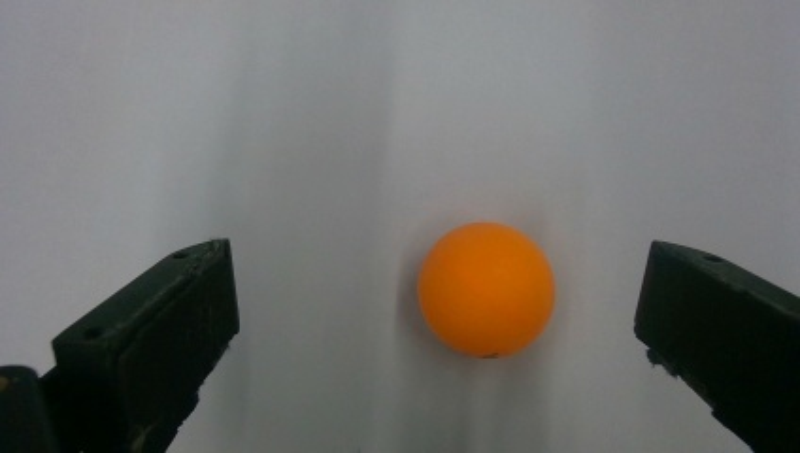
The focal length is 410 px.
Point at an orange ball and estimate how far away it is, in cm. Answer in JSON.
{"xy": [483, 285], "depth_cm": 11.2}
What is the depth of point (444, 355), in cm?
14.8
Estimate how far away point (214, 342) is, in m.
0.076
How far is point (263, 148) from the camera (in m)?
0.166
